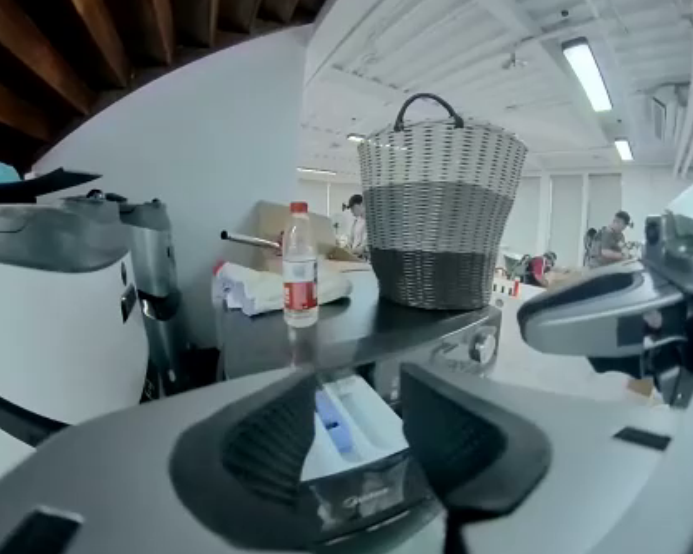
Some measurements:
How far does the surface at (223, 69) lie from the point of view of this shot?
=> 118 cm.
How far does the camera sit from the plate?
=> Not visible.
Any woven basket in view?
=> Yes.
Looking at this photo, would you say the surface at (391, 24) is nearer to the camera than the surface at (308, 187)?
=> Yes.
